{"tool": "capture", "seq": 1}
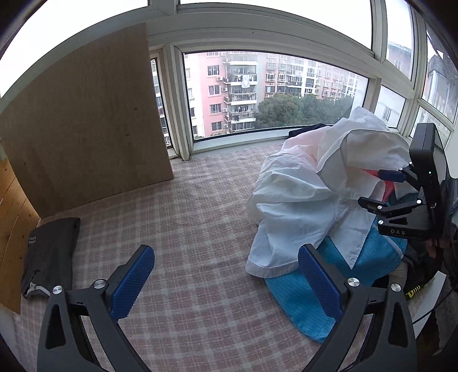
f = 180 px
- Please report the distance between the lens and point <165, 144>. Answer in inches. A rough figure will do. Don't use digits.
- Fifteen inches.
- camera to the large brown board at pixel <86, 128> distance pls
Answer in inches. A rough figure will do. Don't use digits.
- Eleven inches.
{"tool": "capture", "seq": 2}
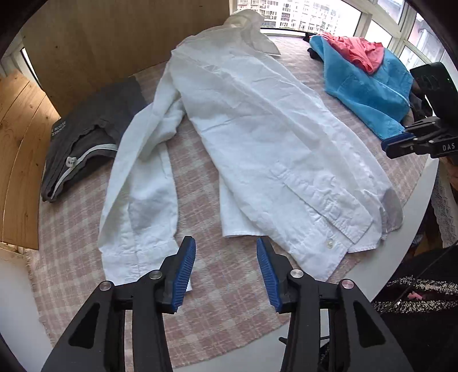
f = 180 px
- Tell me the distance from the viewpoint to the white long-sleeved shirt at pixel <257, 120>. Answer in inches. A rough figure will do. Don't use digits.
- Nine inches.
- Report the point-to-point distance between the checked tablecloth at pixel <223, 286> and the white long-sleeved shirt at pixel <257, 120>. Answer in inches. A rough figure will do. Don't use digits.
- Eight inches.
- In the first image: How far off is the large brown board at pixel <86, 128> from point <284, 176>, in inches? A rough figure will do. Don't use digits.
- Seventeen inches.
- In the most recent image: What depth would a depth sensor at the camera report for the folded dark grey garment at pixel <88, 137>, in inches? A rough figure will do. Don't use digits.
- Eight inches.
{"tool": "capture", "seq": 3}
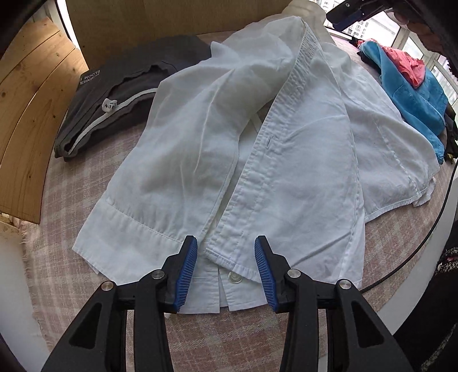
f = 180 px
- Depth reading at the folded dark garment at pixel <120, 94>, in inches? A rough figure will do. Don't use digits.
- Six inches.
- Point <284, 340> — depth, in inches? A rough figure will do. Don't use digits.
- Four inches.
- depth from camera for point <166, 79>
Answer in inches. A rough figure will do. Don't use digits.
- Six inches.
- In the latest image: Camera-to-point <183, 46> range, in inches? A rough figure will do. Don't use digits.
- Eight inches.
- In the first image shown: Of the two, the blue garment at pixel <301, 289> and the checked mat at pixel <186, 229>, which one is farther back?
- The checked mat.
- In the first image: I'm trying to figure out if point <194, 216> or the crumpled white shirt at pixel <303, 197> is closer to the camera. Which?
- The crumpled white shirt at pixel <303, 197>.
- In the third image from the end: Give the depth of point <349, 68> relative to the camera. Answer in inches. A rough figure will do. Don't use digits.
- Eighteen inches.
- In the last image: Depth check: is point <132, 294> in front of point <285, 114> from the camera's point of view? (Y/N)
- Y.
